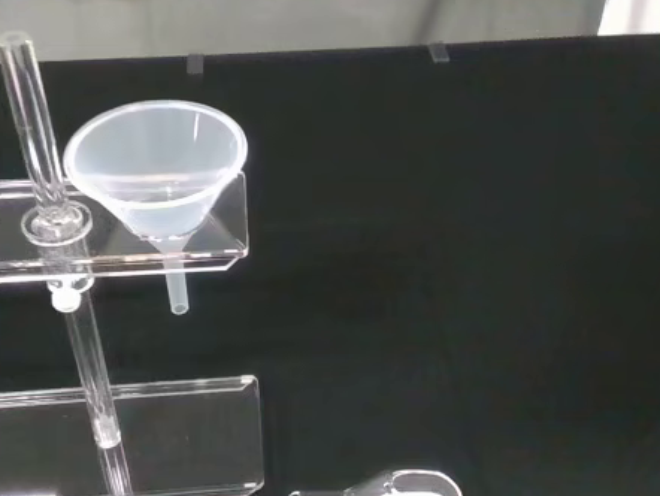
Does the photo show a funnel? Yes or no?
Yes

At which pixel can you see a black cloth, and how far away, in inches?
column 551, row 296, 28.0 in

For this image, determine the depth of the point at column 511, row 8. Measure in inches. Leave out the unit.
52.0

